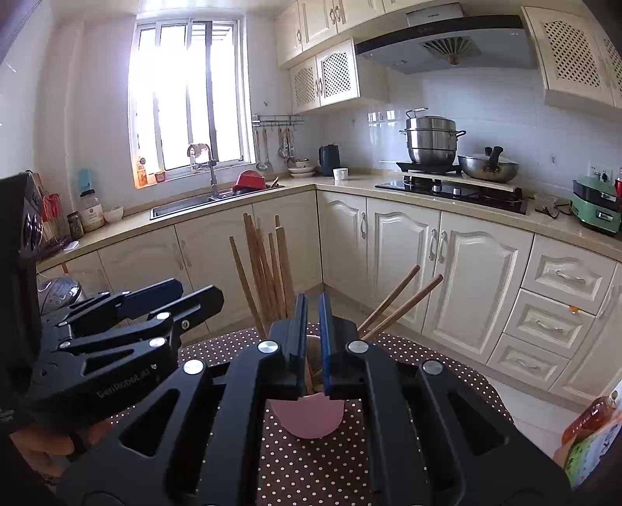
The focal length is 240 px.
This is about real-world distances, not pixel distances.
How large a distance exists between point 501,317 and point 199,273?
1332mm

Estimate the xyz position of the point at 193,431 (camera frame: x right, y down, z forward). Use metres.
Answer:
(-0.033, 0.053, 0.045)

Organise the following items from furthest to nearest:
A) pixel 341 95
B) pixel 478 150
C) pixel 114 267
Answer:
pixel 341 95 > pixel 478 150 > pixel 114 267

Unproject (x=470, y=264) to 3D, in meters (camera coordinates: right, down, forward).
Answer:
(0.583, 0.079, 0.747)

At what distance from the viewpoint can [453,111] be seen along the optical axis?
1007 millimetres

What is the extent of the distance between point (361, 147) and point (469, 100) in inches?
33.66

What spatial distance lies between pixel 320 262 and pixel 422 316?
0.76 metres

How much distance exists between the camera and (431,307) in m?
0.94

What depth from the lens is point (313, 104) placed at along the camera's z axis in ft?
4.80

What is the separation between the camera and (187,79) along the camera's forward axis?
1.23m

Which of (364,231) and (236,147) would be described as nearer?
(364,231)

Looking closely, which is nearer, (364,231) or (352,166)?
(364,231)

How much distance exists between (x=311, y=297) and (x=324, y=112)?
1373 millimetres

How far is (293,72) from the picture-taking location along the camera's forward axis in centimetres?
151.2

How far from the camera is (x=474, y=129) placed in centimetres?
95.3

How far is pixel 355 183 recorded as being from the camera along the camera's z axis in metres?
1.27

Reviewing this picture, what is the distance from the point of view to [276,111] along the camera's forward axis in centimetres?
164.5

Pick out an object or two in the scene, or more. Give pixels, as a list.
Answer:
- cup (307, 417)
